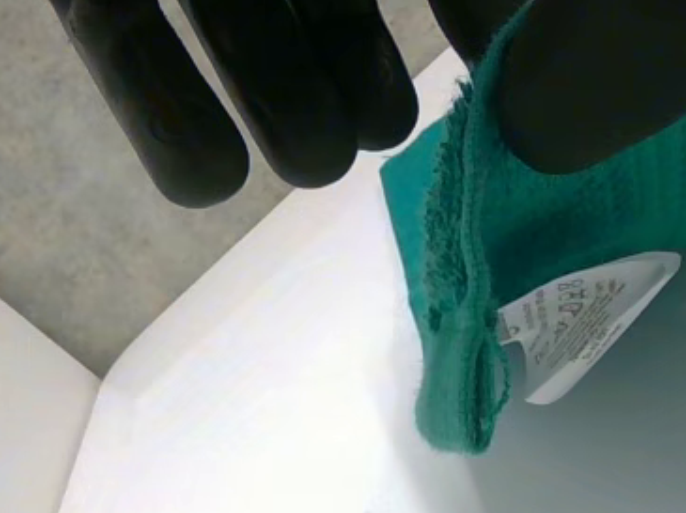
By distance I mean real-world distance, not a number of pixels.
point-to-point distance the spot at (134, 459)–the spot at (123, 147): 28.6 centimeters
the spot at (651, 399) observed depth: 19.2 centimeters
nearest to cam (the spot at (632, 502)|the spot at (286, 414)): the spot at (632, 502)
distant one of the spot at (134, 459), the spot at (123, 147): the spot at (123, 147)
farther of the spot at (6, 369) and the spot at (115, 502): the spot at (6, 369)
